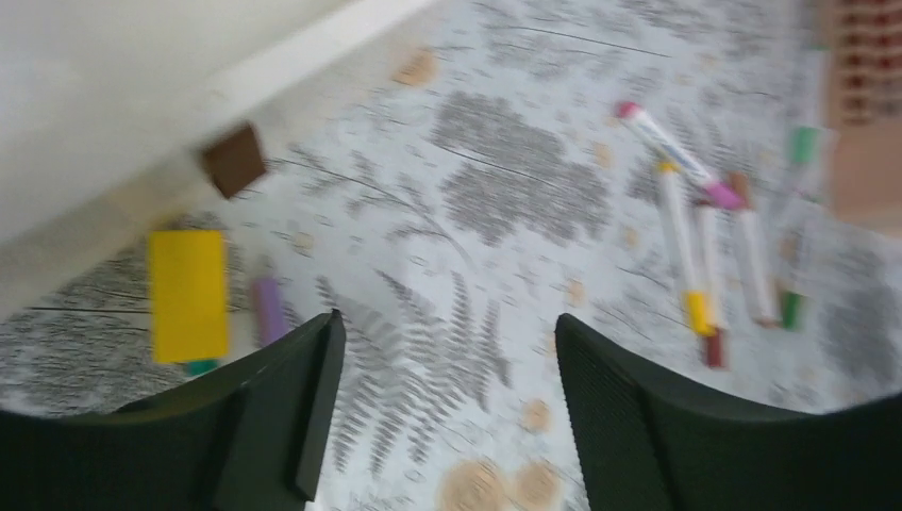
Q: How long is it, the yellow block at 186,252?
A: close to 0.049 m
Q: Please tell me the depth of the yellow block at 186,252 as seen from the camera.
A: That's 0.175 m.
